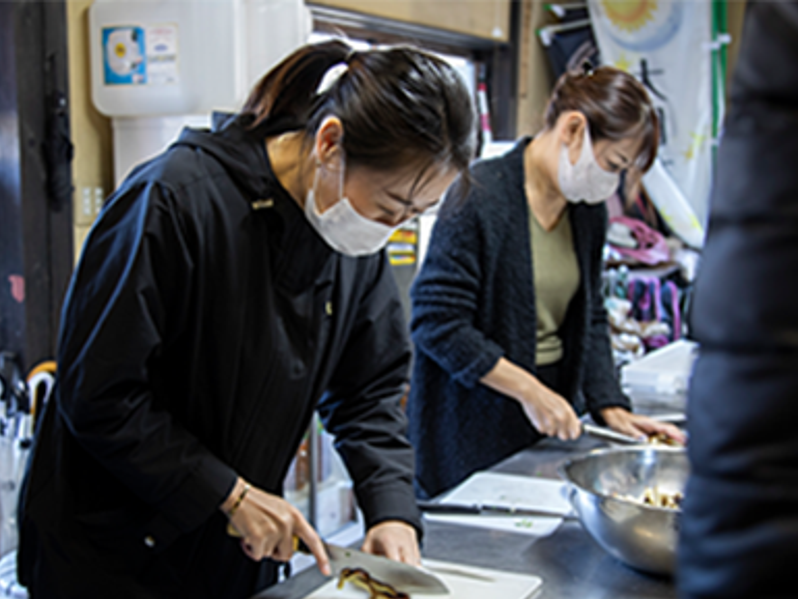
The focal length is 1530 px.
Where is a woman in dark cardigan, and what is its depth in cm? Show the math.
Pixel: (525, 289)
Edge pixels: (438, 492), (604, 69)
Size in pixels = sqrt((604 - 438)**2 + (492 - 69)**2) = 454 px
True size ~ 82.0 cm
Depth = focal length * true size / size in pixels = 1530 * 82.0 / 454 = 276.3 cm
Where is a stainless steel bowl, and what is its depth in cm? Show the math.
Pixel: (622, 515)
Edge pixels: (604, 450), (666, 573)
Size in pixels = sqrt((666 - 604)**2 + (573 - 450)**2) = 138 px
True size ~ 18.6 cm
Depth = focal length * true size / size in pixels = 1530 * 18.6 / 138 = 206.2 cm
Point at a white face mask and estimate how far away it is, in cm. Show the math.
Pixel: (347, 224)
Edge pixels: (309, 195), (380, 249)
Size in pixels = sqrt((380 - 309)**2 + (249 - 195)**2) = 89 px
True size ~ 12.2 cm
Depth = focal length * true size / size in pixels = 1530 * 12.2 / 89 = 209.7 cm
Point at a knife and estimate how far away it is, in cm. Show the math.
Pixel: (376, 568)
Edge pixels: (229, 527), (448, 591)
Size in pixels = sqrt((448 - 229)**2 + (591 - 527)**2) = 228 px
True size ~ 29.7 cm
Depth = focal length * true size / size in pixels = 1530 * 29.7 / 228 = 199.3 cm
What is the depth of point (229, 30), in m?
3.146
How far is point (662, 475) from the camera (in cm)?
237.4
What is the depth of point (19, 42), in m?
3.168
